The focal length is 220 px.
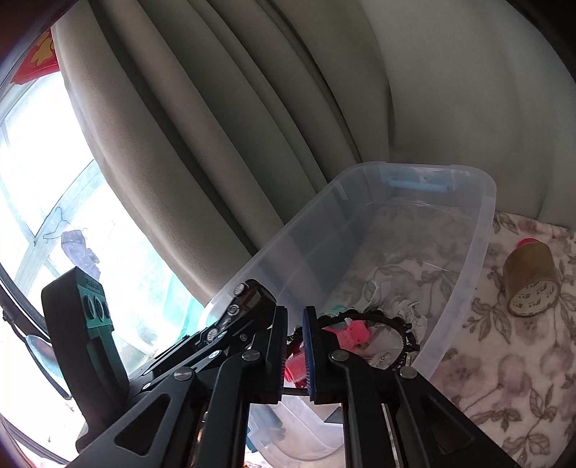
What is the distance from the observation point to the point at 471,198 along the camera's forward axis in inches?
6.57

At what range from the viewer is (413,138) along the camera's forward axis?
27.9 cm

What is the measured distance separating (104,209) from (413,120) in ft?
4.594

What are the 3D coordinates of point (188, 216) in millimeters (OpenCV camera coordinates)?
(-102, -37, 201)

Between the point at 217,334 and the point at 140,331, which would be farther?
the point at 140,331

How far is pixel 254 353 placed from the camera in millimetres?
76

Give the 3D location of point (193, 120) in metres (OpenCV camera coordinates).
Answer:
(-0.097, -0.131, 0.174)

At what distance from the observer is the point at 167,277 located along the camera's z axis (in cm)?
121.8

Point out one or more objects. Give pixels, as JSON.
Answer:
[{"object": "flowered cloth", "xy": [504, 360]}]

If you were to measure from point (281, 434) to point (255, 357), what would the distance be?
24.3cm

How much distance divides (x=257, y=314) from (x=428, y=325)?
22.3cm

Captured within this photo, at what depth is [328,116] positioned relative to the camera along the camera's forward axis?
12.33 inches

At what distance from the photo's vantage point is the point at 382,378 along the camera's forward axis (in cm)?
6.5

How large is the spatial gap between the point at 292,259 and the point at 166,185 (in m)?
0.154

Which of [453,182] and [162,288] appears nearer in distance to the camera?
[453,182]

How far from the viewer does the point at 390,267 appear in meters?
0.325

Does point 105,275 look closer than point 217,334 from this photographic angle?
No

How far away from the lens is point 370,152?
0.356 m
